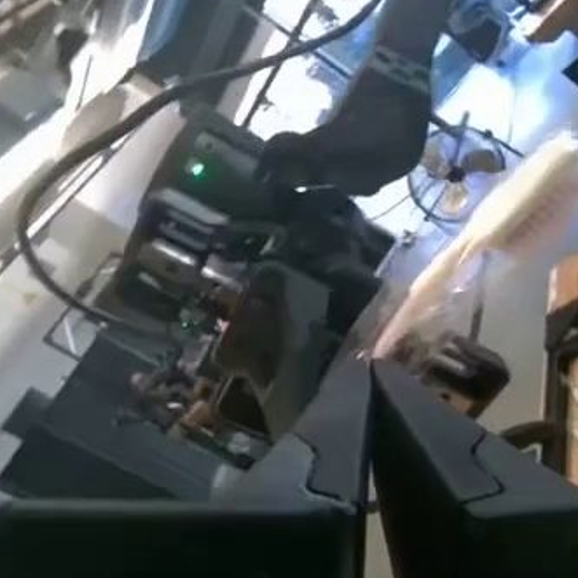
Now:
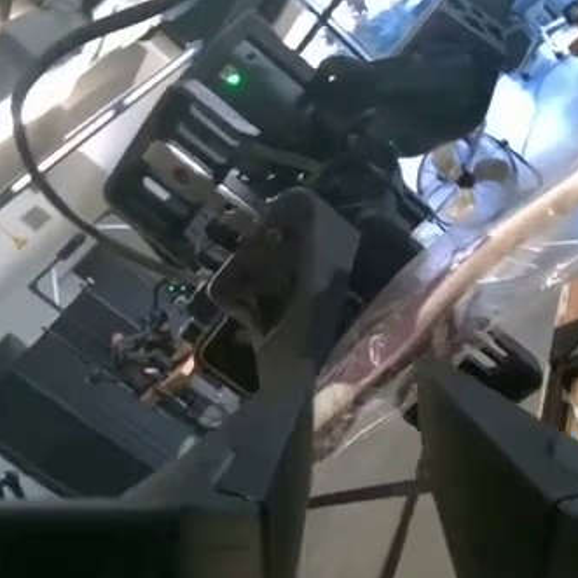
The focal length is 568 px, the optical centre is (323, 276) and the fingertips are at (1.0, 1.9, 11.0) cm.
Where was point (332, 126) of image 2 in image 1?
[290, 191]
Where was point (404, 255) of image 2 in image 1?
[369, 292]
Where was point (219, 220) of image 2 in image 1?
[209, 297]
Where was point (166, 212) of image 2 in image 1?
[164, 297]
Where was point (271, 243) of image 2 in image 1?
[255, 311]
